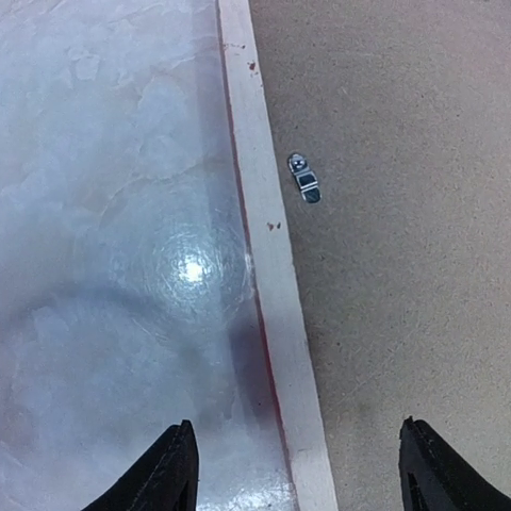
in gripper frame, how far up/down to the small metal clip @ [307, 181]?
4.6 cm up
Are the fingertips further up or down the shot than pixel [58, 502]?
up
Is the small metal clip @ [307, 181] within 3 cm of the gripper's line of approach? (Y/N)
N
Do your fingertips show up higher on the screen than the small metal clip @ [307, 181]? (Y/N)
N
